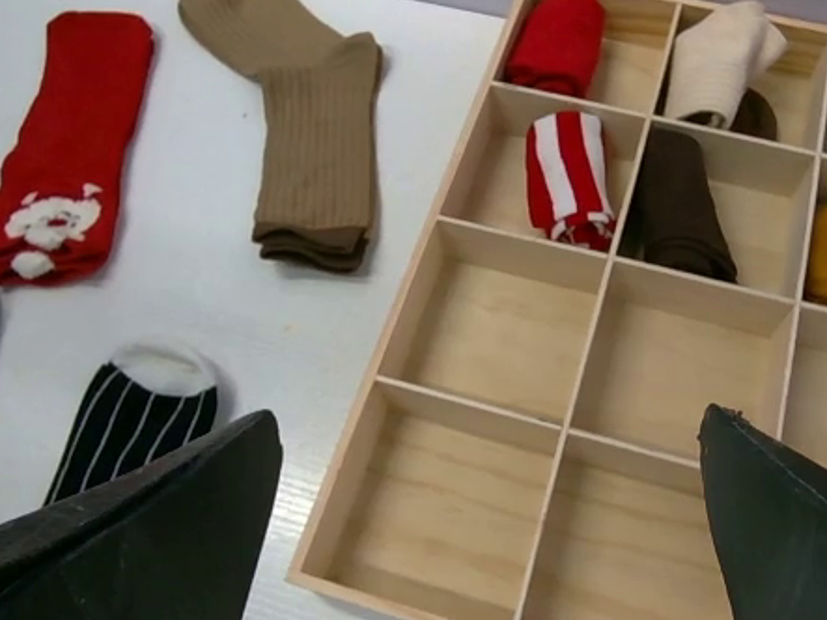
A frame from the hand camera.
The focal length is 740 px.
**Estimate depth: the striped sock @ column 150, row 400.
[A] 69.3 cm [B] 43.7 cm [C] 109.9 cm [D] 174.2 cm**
B

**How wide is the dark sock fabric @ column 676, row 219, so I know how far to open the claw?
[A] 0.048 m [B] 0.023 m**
A

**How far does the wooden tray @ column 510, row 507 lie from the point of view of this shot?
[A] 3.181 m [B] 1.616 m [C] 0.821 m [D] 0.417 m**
D

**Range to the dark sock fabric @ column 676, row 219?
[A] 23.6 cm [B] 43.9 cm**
B

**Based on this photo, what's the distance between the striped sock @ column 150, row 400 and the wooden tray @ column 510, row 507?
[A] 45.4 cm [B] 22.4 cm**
B

